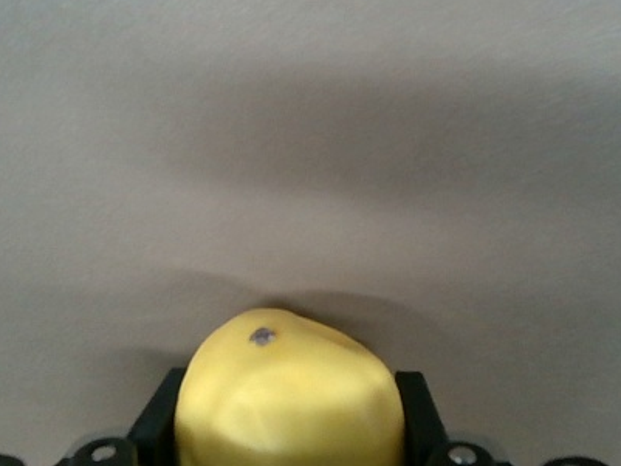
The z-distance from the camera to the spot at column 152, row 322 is 0.161m.
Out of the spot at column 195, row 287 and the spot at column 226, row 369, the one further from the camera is the spot at column 195, row 287.
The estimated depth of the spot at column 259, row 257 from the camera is 0.153m.
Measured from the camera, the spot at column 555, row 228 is 0.145m away.
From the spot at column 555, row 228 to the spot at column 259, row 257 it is 0.074m.
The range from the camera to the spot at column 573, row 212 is 0.143m.
